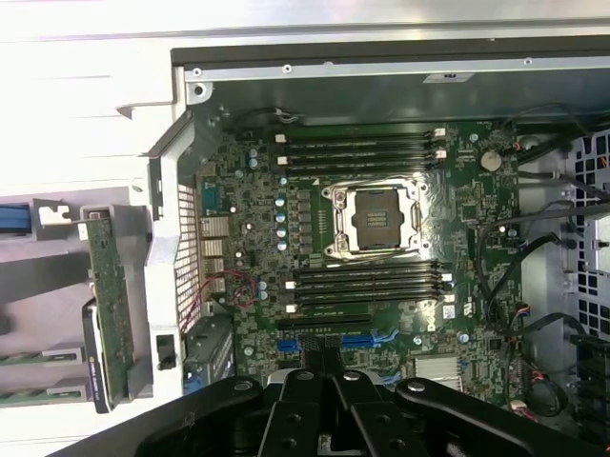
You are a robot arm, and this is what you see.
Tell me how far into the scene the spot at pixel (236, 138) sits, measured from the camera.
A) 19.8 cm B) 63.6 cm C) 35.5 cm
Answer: C
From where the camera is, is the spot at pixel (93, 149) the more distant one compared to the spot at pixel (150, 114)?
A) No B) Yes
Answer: B
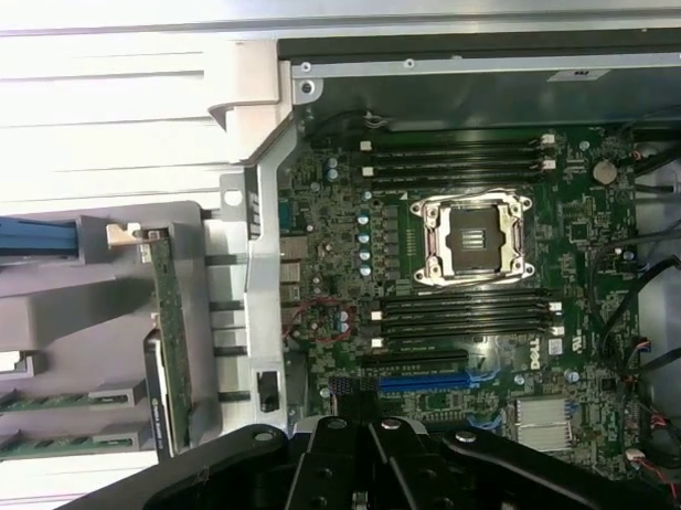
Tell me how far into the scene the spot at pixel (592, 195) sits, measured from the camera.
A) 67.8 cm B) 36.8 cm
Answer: B
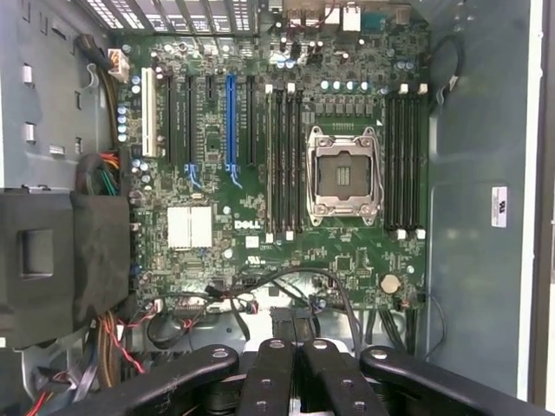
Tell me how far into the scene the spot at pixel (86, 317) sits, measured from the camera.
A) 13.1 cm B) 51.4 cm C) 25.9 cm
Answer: C
